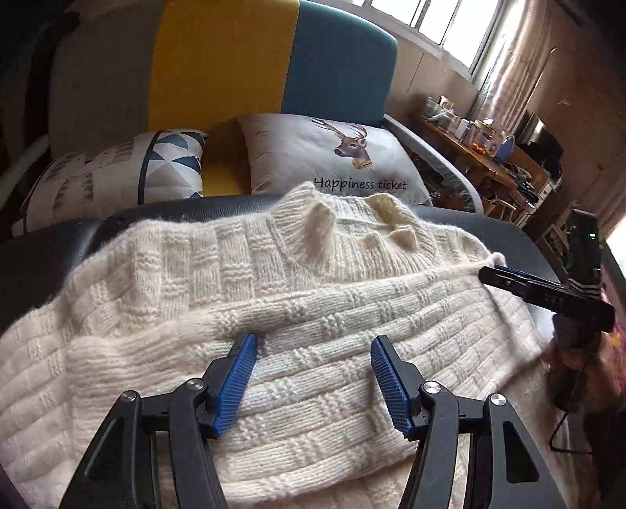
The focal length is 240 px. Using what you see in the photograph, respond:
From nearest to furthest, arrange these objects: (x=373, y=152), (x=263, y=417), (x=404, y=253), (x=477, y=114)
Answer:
(x=263, y=417) → (x=404, y=253) → (x=373, y=152) → (x=477, y=114)

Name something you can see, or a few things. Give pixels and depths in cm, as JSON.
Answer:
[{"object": "cushion", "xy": [333, 157], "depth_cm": 50.5}]

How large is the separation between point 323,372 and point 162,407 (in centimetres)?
7.7

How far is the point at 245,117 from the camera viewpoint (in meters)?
0.524

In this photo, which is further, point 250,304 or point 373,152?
point 373,152

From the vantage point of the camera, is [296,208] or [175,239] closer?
[175,239]

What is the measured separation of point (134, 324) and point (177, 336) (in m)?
0.030

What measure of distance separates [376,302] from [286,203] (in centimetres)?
10.1

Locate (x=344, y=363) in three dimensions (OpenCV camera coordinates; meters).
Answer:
(0.017, 0.047, 0.119)

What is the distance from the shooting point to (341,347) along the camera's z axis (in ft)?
0.406

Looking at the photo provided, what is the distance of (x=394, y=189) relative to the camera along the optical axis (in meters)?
0.583

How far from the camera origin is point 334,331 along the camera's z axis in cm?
12.8

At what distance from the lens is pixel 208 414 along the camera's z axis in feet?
0.208

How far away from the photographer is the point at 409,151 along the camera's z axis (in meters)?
0.659

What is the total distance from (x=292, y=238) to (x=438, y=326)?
0.402 ft

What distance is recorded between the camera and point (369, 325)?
5.40 inches

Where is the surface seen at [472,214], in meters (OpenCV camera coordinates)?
(0.294, -0.110, 0.363)

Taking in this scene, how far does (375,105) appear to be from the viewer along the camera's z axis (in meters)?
0.643
